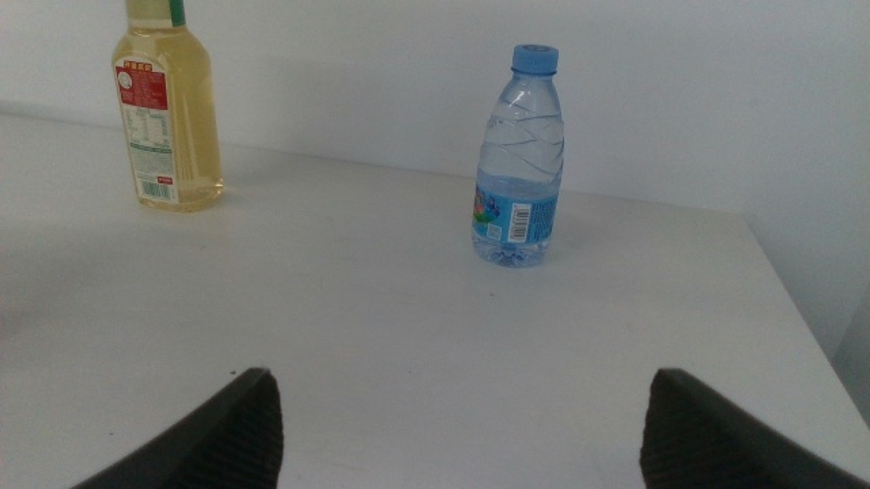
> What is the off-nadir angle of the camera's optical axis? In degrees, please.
61 deg
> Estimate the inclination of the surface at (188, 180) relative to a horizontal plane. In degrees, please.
87 deg
